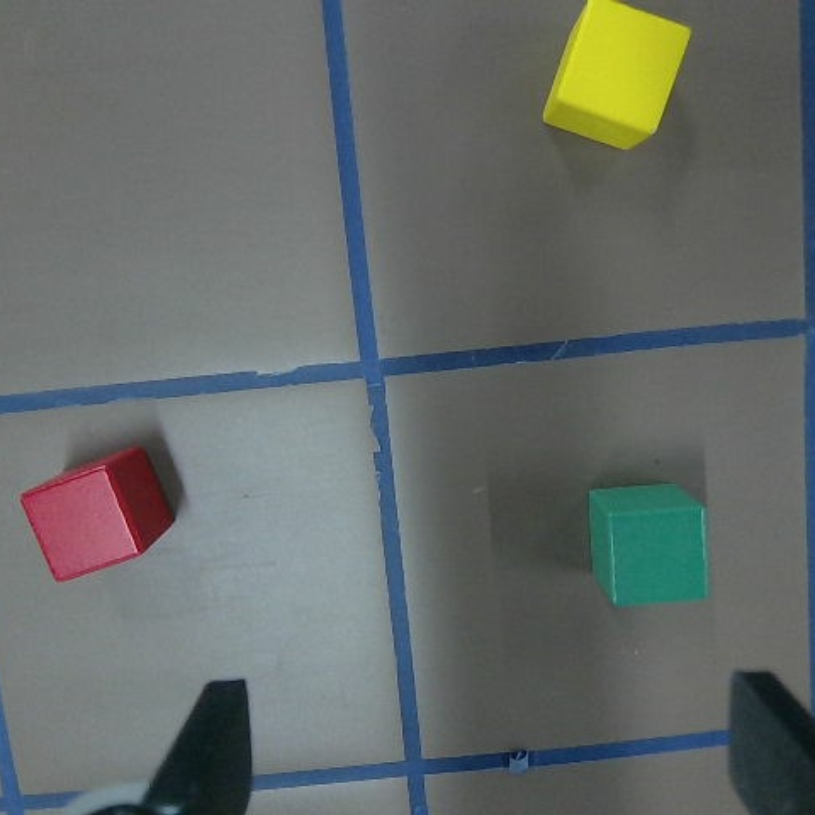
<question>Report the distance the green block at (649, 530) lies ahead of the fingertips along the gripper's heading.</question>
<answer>About 23 cm.</answer>
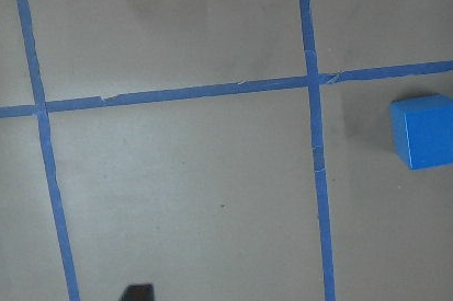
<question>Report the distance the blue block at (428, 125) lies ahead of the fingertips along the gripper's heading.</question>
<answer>About 25 cm.</answer>
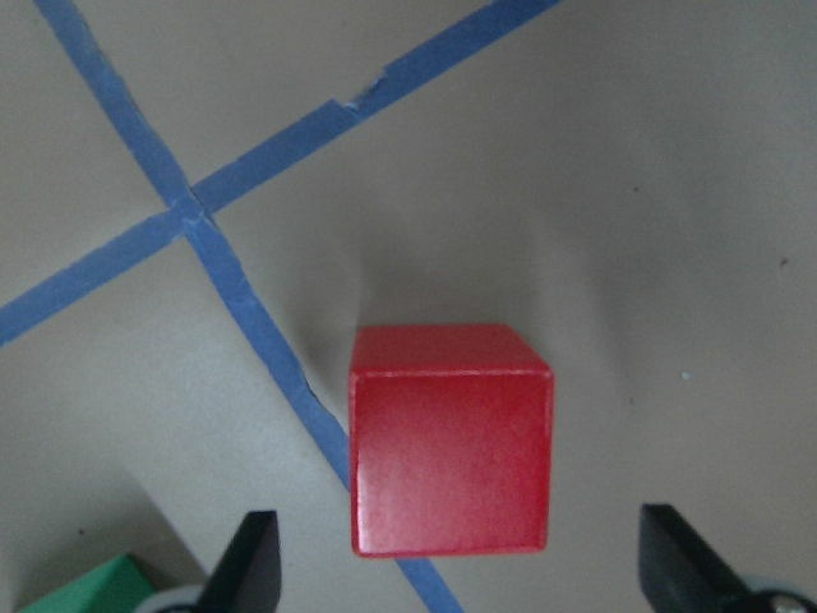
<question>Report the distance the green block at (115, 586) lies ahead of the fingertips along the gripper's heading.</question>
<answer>About 2 cm.</answer>
